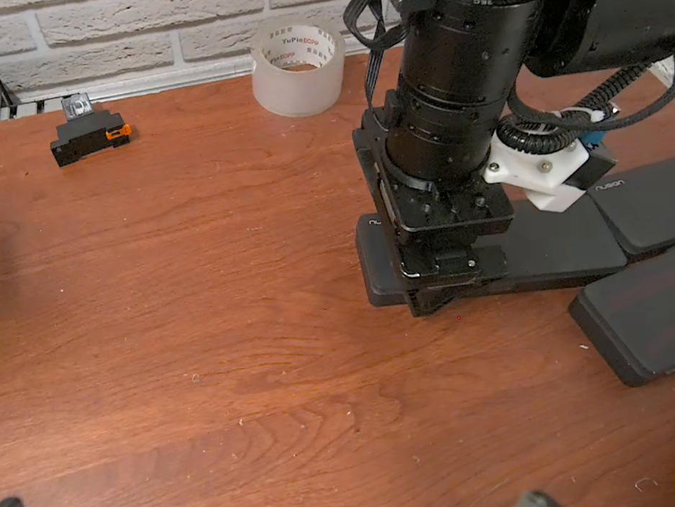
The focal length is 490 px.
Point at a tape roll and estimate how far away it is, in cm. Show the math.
Pixel: (296, 51)
Endpoints: (253, 69), (342, 69)
Size in the image = 342 − 253 = 89 px
Real size ≈ 8.9 cm
Depth = focal length × real size ÷ size in the image = 490 × 8.9 ÷ 89 = 49.0 cm
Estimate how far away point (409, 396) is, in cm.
33.9
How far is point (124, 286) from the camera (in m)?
0.395
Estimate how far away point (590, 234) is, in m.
0.383
